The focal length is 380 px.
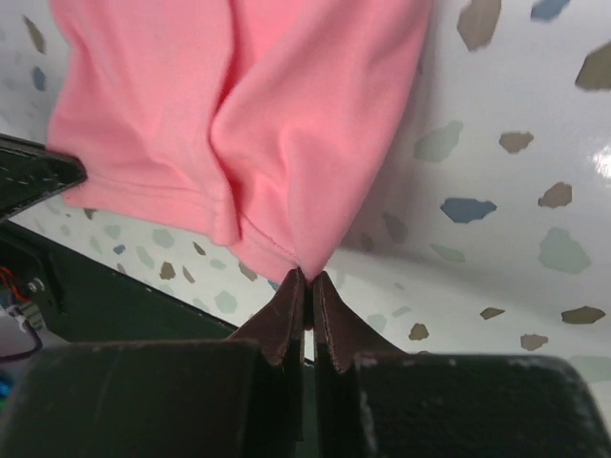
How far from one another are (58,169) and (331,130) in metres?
0.147

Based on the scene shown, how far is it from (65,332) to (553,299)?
42.3cm

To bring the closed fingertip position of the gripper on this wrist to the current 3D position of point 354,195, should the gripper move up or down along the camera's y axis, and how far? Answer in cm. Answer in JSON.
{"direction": "up", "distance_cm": 3.3}

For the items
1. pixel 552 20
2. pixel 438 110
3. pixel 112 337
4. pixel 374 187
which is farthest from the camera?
pixel 112 337

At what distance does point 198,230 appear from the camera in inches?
7.87

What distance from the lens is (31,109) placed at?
24.4 cm

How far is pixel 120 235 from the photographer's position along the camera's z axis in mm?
264

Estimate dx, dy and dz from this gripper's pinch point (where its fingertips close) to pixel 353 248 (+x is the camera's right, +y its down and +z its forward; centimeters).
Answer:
(2.1, -1.1, 2.9)

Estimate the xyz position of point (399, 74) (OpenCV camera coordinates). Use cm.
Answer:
(2.9, -5.4, 12.7)

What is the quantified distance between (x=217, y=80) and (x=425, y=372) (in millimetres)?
155

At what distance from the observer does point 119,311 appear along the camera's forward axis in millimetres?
308

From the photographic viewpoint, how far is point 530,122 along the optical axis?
0.404ft

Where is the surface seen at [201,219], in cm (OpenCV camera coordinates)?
(-5.8, -0.8, 19.5)

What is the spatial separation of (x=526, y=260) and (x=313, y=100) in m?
0.102

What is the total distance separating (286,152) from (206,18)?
6.5 centimetres

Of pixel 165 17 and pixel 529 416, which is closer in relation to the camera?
pixel 529 416

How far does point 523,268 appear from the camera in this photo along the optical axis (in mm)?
146

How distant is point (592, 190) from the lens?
124mm

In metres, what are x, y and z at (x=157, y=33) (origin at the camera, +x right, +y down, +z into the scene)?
(-0.070, -0.090, 0.167)

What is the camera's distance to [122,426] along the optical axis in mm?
29

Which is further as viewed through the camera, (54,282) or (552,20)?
(54,282)

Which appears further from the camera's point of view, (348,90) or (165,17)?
(165,17)

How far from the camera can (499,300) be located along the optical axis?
6.16 inches

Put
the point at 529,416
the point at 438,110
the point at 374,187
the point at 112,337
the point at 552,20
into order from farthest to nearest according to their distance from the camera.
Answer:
1. the point at 112,337
2. the point at 374,187
3. the point at 438,110
4. the point at 552,20
5. the point at 529,416

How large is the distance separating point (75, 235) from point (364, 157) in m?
0.259

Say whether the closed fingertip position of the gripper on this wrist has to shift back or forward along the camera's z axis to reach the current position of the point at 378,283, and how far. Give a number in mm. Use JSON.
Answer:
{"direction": "forward", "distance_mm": 32}

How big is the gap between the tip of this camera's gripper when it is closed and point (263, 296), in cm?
8.2
